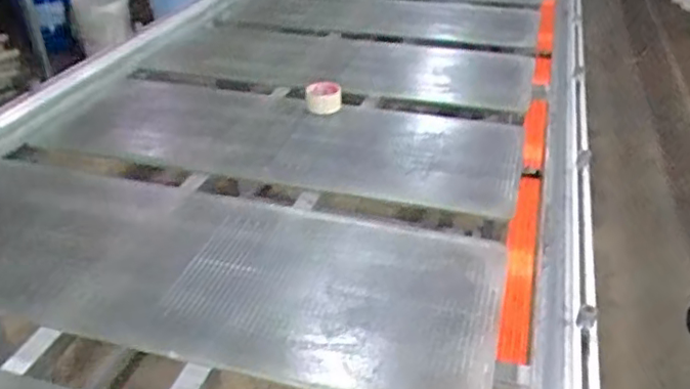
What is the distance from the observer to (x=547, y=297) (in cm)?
99.1

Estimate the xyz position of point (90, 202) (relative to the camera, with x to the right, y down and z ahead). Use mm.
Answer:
(-484, 15, 1192)

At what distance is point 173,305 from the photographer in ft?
3.140

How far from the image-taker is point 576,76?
172.1 centimetres

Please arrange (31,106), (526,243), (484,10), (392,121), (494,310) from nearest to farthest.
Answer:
(494,310) → (31,106) → (392,121) → (526,243) → (484,10)

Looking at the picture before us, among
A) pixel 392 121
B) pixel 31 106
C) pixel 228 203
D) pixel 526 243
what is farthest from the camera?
pixel 526 243

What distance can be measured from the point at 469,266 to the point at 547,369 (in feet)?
0.770

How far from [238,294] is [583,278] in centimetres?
54.6

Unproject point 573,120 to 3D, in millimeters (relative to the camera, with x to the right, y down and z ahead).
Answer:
(556, -180, 1521)

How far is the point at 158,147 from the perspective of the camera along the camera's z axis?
1.451m

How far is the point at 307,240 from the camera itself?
3.693 ft

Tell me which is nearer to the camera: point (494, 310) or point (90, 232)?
point (494, 310)

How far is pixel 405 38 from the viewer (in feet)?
7.045

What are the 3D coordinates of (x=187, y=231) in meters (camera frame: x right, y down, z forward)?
(-0.283, 0.067, 1.125)

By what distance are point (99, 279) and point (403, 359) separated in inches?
19.50

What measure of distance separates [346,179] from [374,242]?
242 mm

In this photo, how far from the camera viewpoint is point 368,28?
2.053m

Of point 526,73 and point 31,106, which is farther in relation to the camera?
point 526,73

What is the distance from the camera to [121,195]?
124.2 cm

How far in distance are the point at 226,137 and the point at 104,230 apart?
0.420 metres

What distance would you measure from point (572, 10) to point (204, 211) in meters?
1.653

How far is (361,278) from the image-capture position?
1040 mm

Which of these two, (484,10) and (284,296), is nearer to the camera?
(284,296)
